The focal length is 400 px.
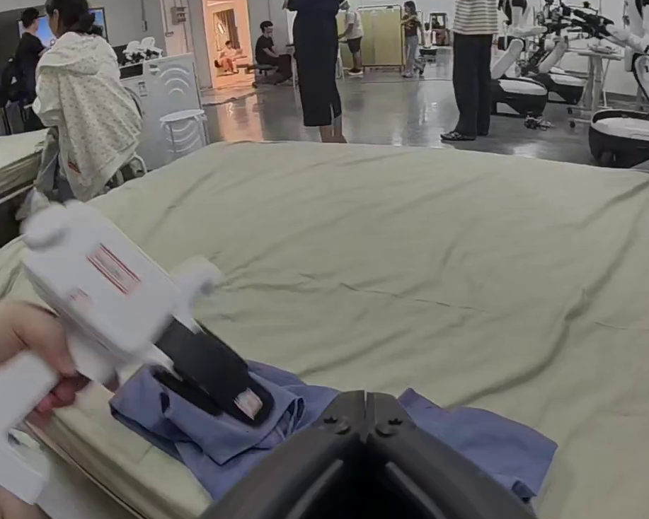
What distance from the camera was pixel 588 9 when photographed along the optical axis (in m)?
1.770

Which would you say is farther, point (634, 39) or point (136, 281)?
point (634, 39)

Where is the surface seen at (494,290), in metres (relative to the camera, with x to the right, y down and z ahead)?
(0.247, 0.048, 0.554)

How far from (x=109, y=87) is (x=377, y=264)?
4.744 ft

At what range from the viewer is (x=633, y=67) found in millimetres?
1883

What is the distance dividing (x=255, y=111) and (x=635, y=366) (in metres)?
5.143

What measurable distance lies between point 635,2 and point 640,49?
1.111ft

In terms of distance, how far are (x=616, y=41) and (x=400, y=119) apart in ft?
7.258

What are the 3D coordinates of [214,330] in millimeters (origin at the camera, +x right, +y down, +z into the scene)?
(-151, 99, 540)

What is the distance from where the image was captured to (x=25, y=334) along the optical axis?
0.719ft

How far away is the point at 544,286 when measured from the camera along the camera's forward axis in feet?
1.797

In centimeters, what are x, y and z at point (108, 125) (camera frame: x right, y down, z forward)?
(-89.7, -52.8, 145.1)

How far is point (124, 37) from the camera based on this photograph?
21.274 ft

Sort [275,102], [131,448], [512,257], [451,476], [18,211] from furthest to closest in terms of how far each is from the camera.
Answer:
[275,102], [18,211], [512,257], [131,448], [451,476]

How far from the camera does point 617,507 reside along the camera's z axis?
253mm

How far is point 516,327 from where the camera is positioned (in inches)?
18.92

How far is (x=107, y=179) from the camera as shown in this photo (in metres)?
1.487

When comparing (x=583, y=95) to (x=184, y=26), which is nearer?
(x=583, y=95)

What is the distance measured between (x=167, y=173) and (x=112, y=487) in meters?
1.037

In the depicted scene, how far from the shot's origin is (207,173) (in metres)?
1.180

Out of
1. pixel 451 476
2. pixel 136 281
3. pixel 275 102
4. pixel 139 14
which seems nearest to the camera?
pixel 451 476

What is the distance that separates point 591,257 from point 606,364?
0.869ft

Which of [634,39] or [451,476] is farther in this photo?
[634,39]
